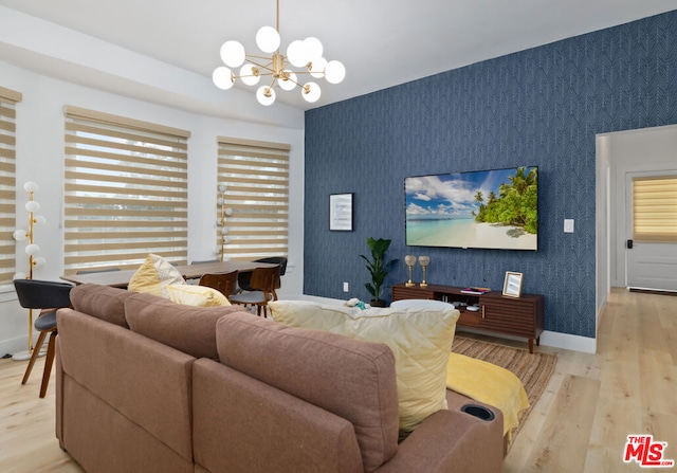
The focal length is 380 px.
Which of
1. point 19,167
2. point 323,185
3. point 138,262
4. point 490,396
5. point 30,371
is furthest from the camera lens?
point 323,185

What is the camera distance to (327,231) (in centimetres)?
571

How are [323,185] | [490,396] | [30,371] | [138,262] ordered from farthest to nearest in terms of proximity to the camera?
[323,185], [138,262], [30,371], [490,396]

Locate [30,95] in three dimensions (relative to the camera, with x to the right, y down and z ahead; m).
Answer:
(-3.01, -1.37, 3.69)

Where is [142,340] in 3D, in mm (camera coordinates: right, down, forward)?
(-766, 405, 1477)

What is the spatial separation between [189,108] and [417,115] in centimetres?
292

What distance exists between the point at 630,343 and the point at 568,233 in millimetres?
1396

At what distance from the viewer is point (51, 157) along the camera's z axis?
3859 mm

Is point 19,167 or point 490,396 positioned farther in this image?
point 19,167

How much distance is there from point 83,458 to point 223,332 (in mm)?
1228

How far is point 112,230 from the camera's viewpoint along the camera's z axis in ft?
14.3

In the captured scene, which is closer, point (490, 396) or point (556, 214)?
point (490, 396)

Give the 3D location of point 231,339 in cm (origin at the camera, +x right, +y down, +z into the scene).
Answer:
(-35, 33, 122)

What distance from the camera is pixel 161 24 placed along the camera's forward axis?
348 cm

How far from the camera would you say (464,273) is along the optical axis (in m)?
4.31

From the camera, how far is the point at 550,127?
3.75 m

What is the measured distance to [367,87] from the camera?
4969mm

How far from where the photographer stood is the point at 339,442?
85 centimetres

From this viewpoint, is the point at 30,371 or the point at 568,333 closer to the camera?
the point at 30,371

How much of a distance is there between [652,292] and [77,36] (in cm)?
925

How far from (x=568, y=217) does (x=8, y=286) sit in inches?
209

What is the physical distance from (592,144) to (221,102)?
4164mm

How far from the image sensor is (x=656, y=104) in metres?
3.24
